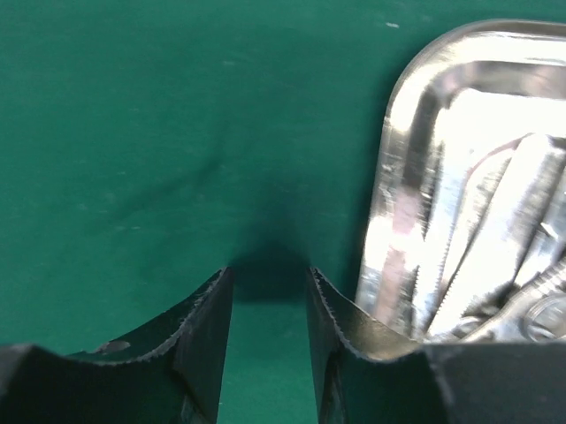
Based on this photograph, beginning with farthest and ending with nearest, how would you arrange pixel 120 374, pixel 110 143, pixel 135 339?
pixel 110 143
pixel 135 339
pixel 120 374

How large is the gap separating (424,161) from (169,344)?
0.109m

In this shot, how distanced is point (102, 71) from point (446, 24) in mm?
128

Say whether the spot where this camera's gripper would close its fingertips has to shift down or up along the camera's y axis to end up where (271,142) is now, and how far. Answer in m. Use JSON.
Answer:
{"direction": "up", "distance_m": 0.053}

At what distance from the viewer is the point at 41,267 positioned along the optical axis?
158 mm

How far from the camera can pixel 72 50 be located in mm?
129

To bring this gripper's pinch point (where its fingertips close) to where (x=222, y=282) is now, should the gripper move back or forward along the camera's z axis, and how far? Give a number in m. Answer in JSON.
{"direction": "back", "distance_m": 0.025}

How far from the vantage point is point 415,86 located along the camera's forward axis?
12.5cm

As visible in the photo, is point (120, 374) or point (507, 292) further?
point (507, 292)

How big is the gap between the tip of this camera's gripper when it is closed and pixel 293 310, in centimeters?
2.4

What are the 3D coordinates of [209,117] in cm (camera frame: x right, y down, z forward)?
(-3.1, -3.8, 13.4)

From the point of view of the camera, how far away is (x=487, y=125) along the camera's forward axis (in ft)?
0.419

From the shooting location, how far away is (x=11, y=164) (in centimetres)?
14.3

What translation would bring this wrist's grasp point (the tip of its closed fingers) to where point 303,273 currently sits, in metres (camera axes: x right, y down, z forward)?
(0.015, 0.001, 0.004)

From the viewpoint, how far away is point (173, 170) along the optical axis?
0.461ft

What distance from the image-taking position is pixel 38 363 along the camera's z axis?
35 mm

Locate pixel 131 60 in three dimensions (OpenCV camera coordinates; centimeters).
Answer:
(-5.9, -5.8, 12.9)

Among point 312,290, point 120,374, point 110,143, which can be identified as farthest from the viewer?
point 110,143

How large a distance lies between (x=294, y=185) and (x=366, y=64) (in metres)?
0.053

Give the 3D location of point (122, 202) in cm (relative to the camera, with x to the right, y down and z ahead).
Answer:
(-7.1, -0.5, 14.6)

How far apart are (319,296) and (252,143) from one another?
2.58 inches

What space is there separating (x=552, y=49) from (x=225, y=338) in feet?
0.502

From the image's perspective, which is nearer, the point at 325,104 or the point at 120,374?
the point at 120,374

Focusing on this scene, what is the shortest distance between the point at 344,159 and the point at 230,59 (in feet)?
0.188

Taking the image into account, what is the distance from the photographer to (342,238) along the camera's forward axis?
0.482 feet

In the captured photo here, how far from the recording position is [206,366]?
0.306ft

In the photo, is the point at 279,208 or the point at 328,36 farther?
the point at 279,208
